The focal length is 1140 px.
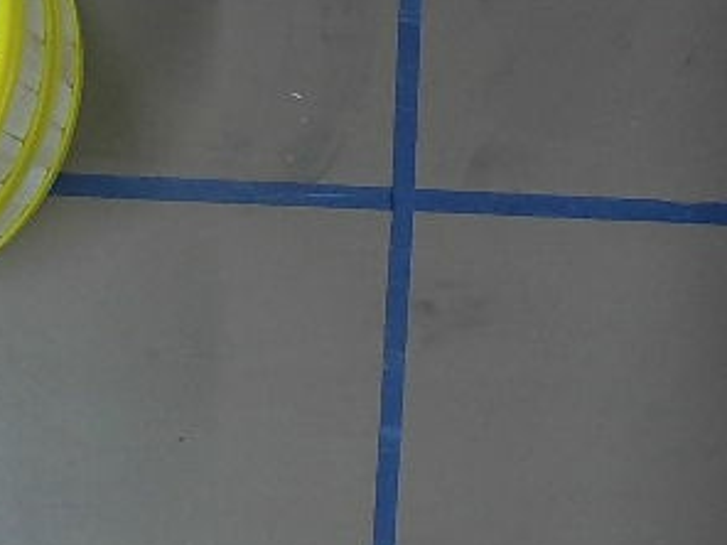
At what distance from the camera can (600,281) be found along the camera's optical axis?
0.505m

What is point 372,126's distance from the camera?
1.624 feet

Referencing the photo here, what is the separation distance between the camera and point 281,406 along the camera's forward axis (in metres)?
0.496

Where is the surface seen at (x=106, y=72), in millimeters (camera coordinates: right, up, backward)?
(-109, 85, -486)

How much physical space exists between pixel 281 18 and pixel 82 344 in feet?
0.539

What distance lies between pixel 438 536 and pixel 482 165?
166mm

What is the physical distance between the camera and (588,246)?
504 millimetres

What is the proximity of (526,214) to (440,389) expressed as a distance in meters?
0.086

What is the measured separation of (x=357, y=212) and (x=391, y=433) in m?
0.099

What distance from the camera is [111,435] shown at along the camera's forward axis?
490mm

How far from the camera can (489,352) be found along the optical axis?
0.502 metres

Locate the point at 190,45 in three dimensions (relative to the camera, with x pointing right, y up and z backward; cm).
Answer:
(-7.4, 9.6, -48.8)

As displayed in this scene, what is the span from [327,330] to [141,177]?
0.104 metres

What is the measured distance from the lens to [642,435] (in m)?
0.509

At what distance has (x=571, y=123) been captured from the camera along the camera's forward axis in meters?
0.502

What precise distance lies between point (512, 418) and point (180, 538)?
15.6 centimetres

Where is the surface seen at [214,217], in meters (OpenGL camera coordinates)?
(-0.064, 0.024, -0.491)

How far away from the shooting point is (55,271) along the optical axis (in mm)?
486
